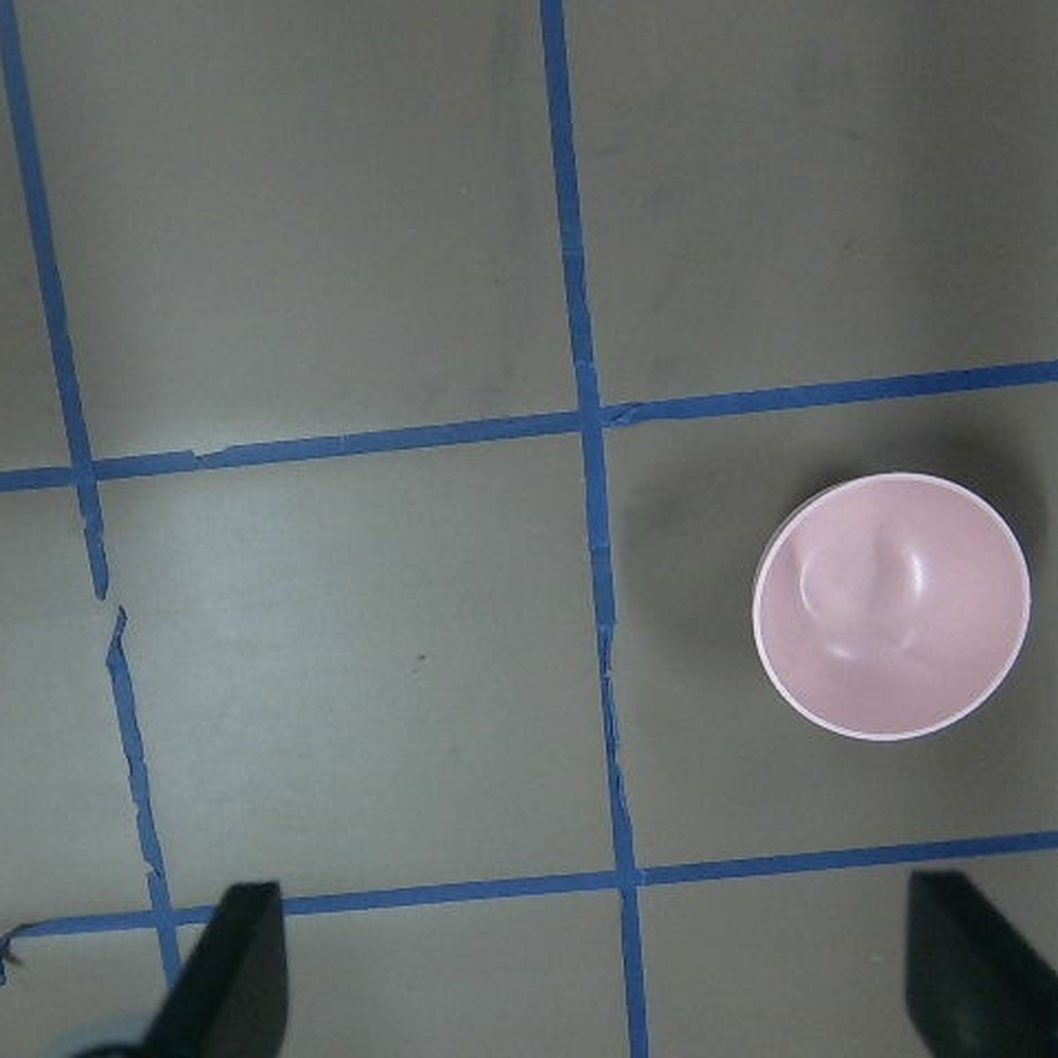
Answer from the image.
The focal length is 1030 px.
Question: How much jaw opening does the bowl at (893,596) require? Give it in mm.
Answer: Around 118 mm.

